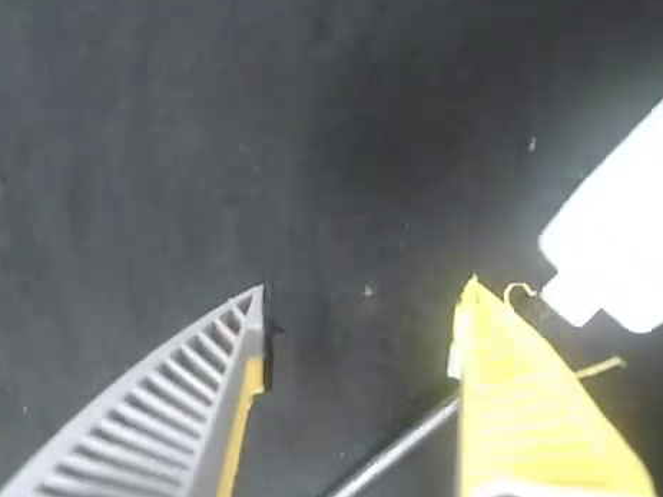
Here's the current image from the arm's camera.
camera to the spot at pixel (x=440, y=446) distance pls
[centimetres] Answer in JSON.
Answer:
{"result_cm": 16.5}
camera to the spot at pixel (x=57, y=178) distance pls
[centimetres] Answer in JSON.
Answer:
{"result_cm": 15.5}
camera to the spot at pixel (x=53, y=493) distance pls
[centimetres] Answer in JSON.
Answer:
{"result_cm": 8.0}
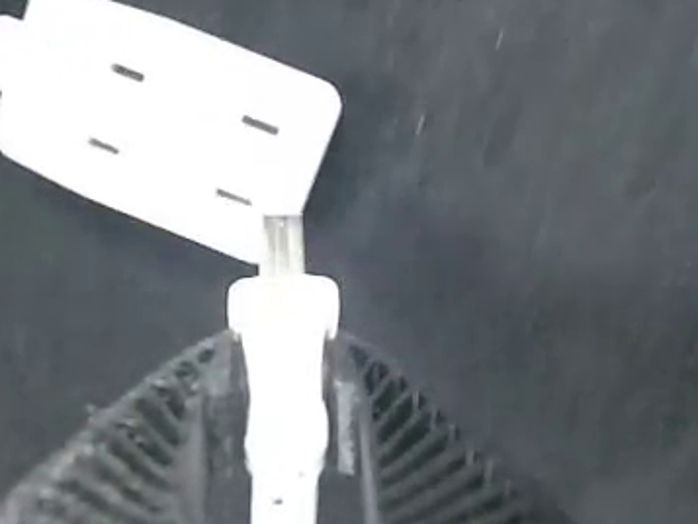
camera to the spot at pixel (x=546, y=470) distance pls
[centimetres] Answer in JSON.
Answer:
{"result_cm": 17.1}
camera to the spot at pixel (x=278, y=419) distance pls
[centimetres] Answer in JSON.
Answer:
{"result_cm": 12.3}
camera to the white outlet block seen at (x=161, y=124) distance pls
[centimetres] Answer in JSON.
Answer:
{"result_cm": 14.7}
